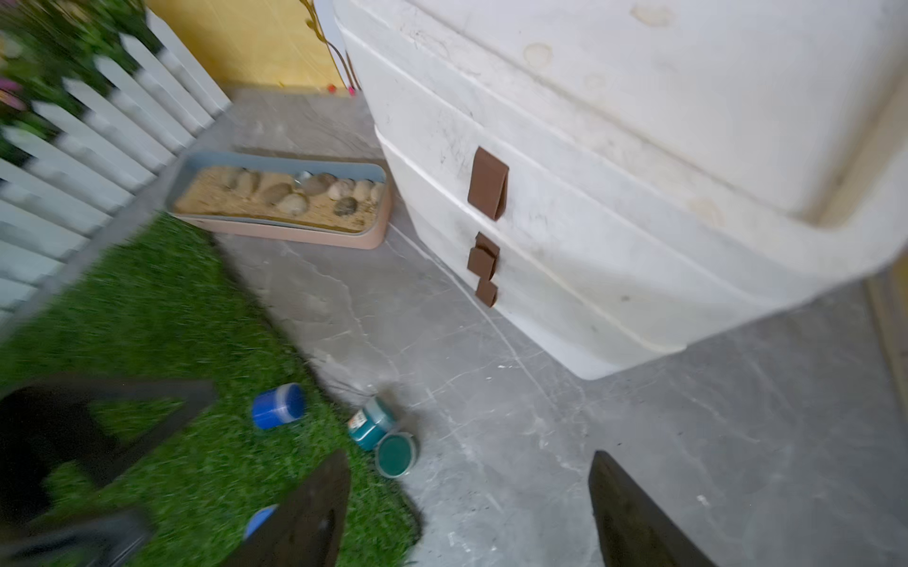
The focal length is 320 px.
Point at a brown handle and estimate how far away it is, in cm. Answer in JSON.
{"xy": [487, 197], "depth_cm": 18.2}
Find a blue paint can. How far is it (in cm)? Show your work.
Location: (279, 406)
Opposite edges: (271, 389), (285, 423)
Size in pixels = sqrt((285 - 271)^2 + (423 - 389)^2) = 37 px
True size ≈ 3.3 cm
Distance = focal length * true size / size in pixels = 320 * 3.3 / 37 = 28.5 cm
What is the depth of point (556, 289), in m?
0.215
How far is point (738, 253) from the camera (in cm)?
10.5
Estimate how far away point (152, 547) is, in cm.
27.6
